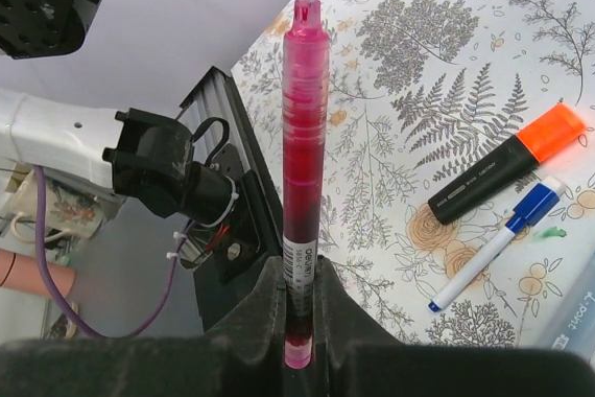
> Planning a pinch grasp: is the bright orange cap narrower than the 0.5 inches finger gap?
No.
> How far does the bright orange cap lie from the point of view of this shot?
10.0 inches.
